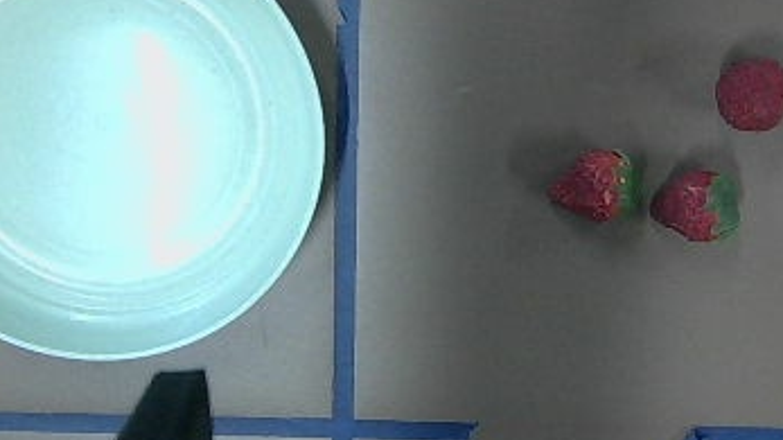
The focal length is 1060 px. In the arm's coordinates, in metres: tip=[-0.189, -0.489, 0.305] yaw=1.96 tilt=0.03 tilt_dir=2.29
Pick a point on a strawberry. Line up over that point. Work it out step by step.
Strawberry: pixel (599, 183)
Spot straight below the gripper: (474, 95)
Gap right in the image ≈ 0.050 m
Gap up in the image ≈ -0.033 m
Image right, in the arm's axes = (cos(yaw), sin(yaw)) = (cos(1.96), sin(1.96)) = (-0.379, 0.925)
Image up, in the arm's axes = (-sin(yaw), cos(yaw)) = (-0.925, -0.379)
Move = gap right × image right + gap up × image up = 0.050 × (-0.379, 0.925) + (-0.033) × (-0.925, -0.379) = (0.012, 0.059) m
Goal = tip + move = (-0.189, -0.489) + (0.012, 0.059) = (-0.177, -0.430) m
Distance to move = √(0.012² + 0.059²) = 0.060 m
Already lined up (within 0.02 m)? 0.060 ≥ 0.02, so no
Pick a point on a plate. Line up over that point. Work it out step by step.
Plate: pixel (86, 127)
Spot straight below the gripper: (474, 95)
Gap right in the image ≈ -0.166 m
Gap up in the image ≈ -0.010 m
Image right, in the arm's axes = (cos(yaw), sin(yaw)) = (cos(1.96), sin(1.96)) = (-0.379, 0.925)
Image up, in the arm's axes = (-sin(yaw), cos(yaw)) = (-0.925, -0.379)
Move = gap right × image right + gap up × image up = -0.166 × (-0.379, 0.925) + (-0.010) × (-0.925, -0.379) = (0.072, -0.150) m
Goal = tip + move = (-0.189, -0.489) + (0.072, -0.150) = (-0.117, -0.639) m
Distance to move = √(0.072² + (-0.150)²) = 0.166 m
Already lined up (within 0.02 m)? 0.166 ≥ 0.02, so no
